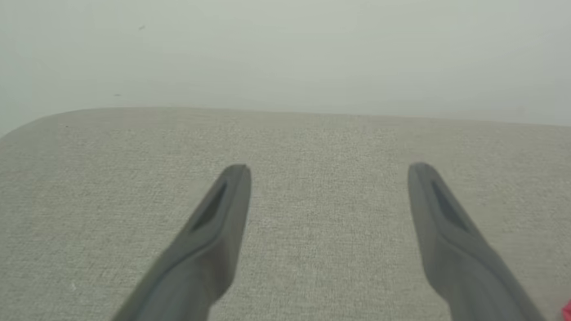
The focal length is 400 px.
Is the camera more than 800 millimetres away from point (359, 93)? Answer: No.
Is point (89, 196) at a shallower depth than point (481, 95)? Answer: Yes.
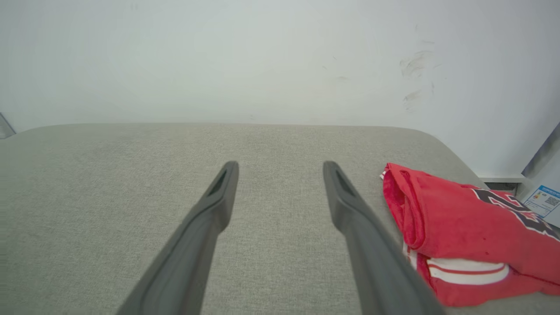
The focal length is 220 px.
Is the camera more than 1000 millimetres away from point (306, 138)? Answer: No.
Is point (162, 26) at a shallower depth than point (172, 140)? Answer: No.
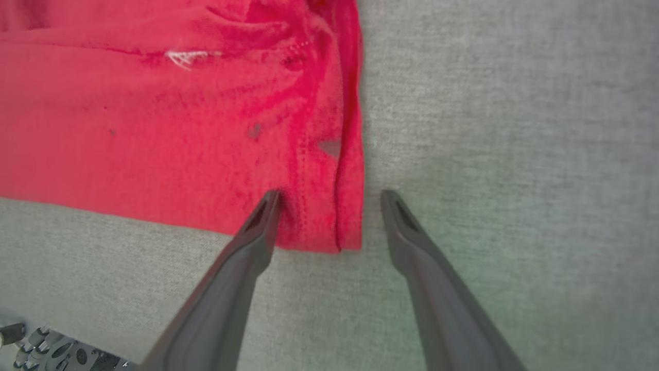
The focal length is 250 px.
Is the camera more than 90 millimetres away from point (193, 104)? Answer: Yes.
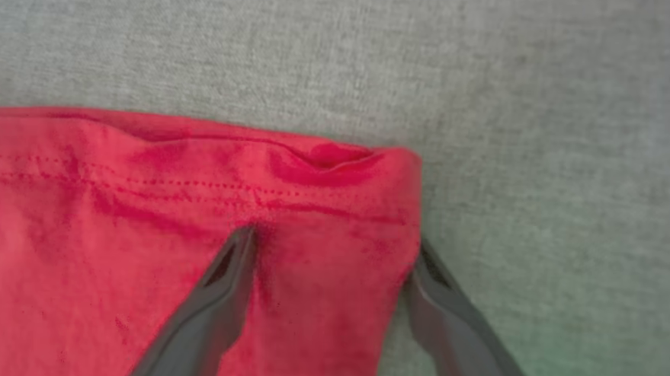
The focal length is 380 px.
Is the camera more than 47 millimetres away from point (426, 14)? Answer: Yes.
